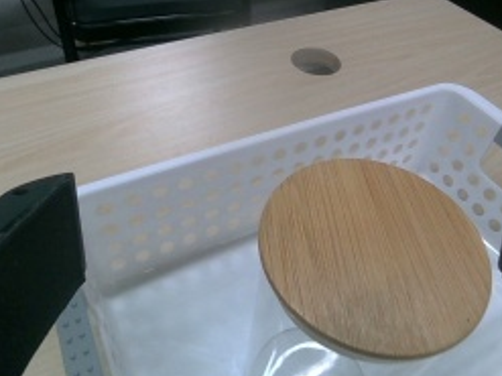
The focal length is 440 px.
To grasp the lid, what opening width is needed (inches)? -> Around 2.6 in.
